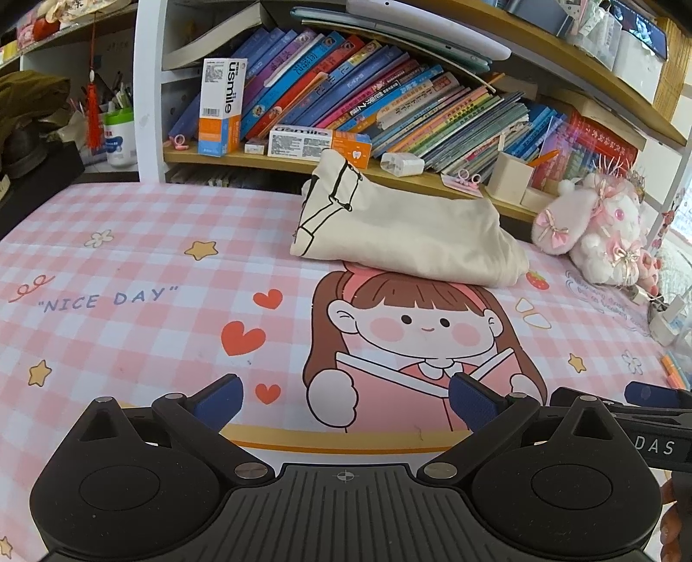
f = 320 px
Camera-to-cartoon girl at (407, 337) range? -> 0.256 meters
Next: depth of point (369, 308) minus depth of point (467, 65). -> -0.059 meters
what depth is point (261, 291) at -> 0.267 meters
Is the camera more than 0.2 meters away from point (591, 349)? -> yes
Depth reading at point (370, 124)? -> 0.443 meters
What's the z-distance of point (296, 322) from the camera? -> 0.248 meters
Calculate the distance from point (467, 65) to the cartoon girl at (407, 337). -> 0.375 meters
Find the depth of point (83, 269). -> 0.244 meters
